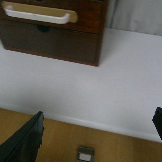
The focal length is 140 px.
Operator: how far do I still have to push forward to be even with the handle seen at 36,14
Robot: approx. 28.7 cm
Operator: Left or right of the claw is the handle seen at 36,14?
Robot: left
